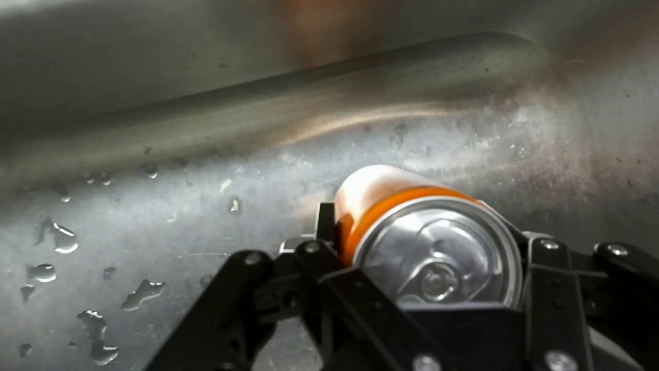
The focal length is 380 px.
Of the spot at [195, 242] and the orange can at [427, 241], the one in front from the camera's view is the orange can at [427, 241].
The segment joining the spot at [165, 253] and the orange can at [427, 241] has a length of 15.3 centimeters.
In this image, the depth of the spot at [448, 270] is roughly 12.0 centimeters.
